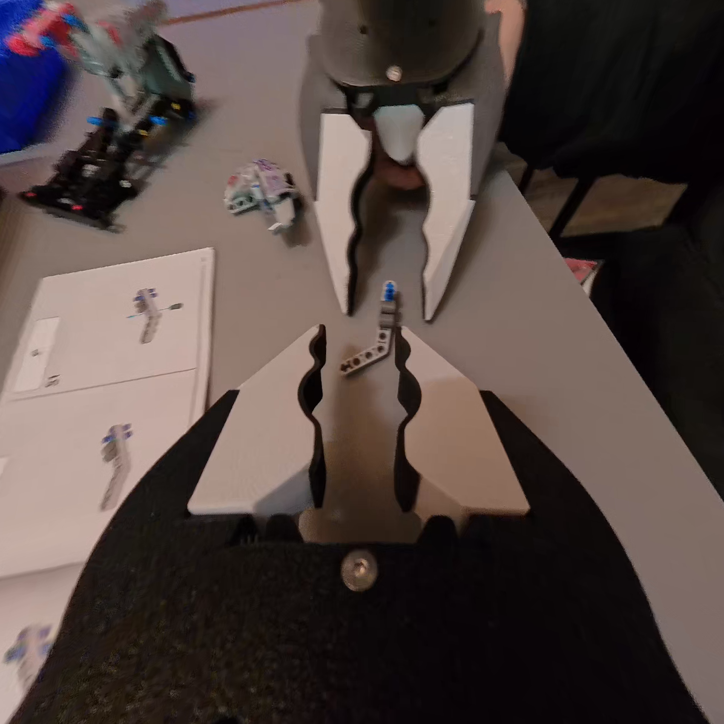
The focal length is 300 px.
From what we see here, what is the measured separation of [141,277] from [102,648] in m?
0.236

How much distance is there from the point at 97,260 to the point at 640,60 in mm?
389

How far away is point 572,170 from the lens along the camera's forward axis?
0.248 meters

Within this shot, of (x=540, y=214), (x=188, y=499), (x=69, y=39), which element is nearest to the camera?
(x=188, y=499)

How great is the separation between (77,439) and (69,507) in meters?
0.036

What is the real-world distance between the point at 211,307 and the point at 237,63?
13.21 inches

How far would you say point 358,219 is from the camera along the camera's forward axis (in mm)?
172

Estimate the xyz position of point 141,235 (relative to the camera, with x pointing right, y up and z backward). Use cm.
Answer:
(-17.2, 9.9, -23.7)

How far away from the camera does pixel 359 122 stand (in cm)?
17.6

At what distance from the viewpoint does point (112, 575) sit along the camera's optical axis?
53 mm

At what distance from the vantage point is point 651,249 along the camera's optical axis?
202mm

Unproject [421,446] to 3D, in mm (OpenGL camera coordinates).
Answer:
(15, -21, -77)

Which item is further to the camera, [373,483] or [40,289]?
[40,289]

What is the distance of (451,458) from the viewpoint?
0.074m

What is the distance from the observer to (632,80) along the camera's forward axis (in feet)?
0.634

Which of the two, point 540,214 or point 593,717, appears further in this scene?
point 540,214

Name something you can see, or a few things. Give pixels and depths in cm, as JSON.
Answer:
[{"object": "open instruction booklet", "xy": [113, 352], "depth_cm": 19.3}]

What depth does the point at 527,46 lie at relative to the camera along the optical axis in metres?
0.185
